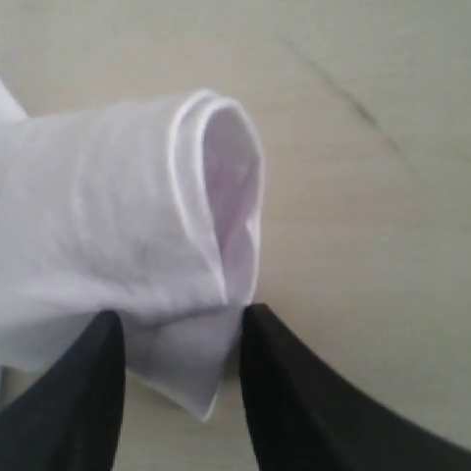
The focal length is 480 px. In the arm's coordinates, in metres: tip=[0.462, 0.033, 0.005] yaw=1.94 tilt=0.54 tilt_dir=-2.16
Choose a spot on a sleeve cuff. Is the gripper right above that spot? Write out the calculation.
Sleeve cuff: pixel (204, 245)
Going straight down, the gripper lands at: (189, 348)
Error right in the picture ≈ 0.008 m
Error up in the picture ≈ 0.025 m
Picture right, in the arm's axes = (cos(yaw), sin(yaw)) = (cos(1.94), sin(1.94)) = (-0.361, 0.933)
Picture up, in the arm's axes = (-sin(yaw), cos(yaw)) = (-0.933, -0.361)
Move = error right × picture right + error up × picture up = 0.008 × (-0.361, 0.933) + 0.025 × (-0.933, -0.361) = (-0.026, -0.002) m
New position = tip + move = (0.462, 0.033) + (-0.026, -0.002) = (0.436, 0.031) m
Distance to move = √((-0.026)² + (-0.002)²) = 0.026 m
Lined up (within 0.02 m)? 0.026 ≥ 0.02, so no
